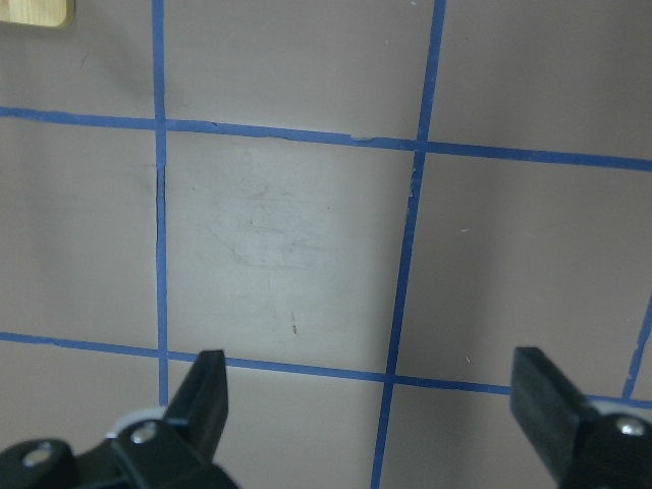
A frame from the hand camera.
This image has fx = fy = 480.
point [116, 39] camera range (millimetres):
417
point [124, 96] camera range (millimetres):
431
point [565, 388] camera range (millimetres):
117
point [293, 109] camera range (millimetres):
425
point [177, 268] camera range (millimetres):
473
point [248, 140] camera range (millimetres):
435
